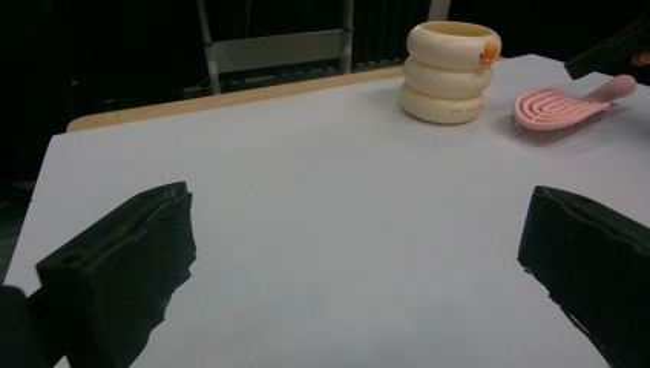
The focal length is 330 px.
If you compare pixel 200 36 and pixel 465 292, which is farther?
pixel 200 36

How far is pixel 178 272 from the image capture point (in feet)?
0.263

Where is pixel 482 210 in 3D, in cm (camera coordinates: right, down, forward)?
(13.0, 2.1, 27.4)

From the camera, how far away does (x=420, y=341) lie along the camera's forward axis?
184 millimetres

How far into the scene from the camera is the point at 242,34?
1821 mm

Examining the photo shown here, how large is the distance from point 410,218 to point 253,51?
1649 mm

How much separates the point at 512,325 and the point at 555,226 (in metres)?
0.148

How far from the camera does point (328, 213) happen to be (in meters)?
0.268

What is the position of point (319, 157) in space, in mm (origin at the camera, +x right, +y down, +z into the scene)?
(-5, -28, 337)

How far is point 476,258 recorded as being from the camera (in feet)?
0.763

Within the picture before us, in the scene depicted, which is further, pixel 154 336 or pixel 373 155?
pixel 373 155

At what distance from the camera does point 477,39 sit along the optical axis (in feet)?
1.133

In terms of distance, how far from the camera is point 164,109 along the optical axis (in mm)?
453

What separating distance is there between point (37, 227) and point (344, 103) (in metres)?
0.343

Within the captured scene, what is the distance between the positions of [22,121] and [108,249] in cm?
143.9

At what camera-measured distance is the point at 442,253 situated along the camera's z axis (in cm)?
23.5

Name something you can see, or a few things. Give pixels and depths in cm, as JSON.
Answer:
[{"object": "brush", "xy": [557, 108], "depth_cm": 37.1}]

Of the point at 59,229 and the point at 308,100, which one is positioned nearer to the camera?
the point at 59,229
